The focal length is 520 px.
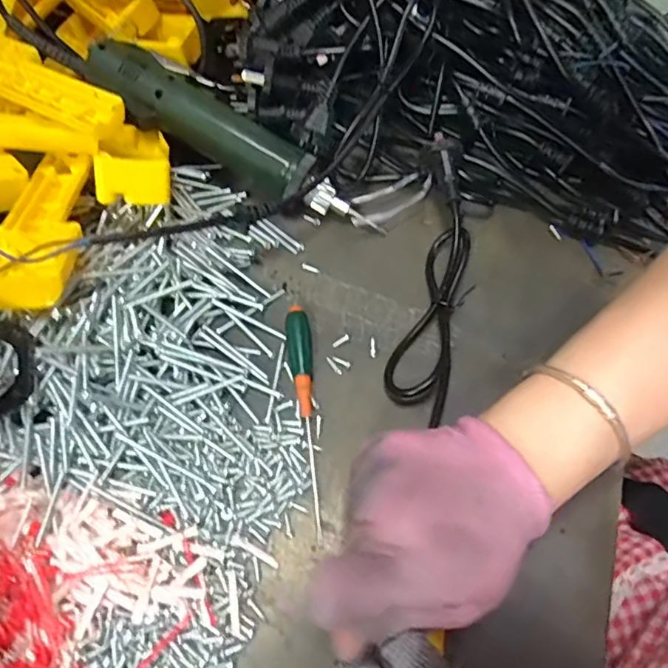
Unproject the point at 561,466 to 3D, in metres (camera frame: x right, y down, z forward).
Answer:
(0.114, 0.067, 0.263)

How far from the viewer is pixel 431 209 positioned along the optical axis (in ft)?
1.398

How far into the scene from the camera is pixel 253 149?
389 mm

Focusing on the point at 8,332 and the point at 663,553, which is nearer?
the point at 8,332

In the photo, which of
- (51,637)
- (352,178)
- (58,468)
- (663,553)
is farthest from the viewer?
(352,178)

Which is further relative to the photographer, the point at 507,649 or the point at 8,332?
the point at 8,332

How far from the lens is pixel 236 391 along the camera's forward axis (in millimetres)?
337

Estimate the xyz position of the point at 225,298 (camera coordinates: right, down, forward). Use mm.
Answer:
(-76, -25, 365)

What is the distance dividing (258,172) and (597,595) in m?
0.355

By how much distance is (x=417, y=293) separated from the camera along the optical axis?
1.268 ft

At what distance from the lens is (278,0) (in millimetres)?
430

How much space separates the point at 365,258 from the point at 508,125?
16.4cm

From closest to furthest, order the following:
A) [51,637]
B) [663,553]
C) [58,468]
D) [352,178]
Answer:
[51,637] → [58,468] → [663,553] → [352,178]

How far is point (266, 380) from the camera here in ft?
1.126

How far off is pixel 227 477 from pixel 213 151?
9.54 inches

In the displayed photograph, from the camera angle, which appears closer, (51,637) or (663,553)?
(51,637)

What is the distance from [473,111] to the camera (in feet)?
1.349

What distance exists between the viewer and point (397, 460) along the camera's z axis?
248 millimetres

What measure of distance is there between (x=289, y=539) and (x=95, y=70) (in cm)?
36.3

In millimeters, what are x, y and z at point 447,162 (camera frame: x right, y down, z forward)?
(85, -127, 389)

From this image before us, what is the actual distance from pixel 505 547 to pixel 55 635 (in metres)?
0.223

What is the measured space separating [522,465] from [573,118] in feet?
0.991

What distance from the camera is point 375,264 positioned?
39.9 centimetres
